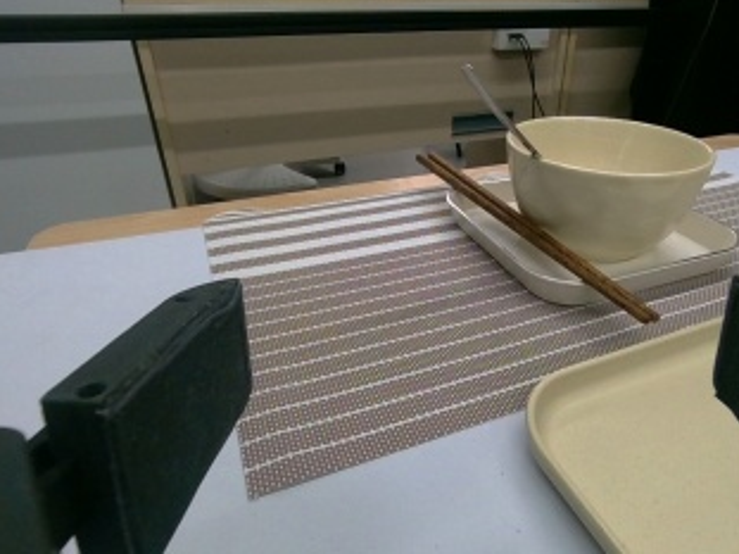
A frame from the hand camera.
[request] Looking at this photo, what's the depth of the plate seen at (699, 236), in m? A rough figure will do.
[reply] 0.34 m.
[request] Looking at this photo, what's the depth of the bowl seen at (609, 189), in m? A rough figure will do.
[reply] 0.27 m.
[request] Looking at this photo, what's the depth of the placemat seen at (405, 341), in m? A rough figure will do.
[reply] 0.25 m.
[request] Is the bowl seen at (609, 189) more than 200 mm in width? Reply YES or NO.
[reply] NO.
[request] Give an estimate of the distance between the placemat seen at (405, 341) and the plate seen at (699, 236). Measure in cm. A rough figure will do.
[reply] 22 cm.
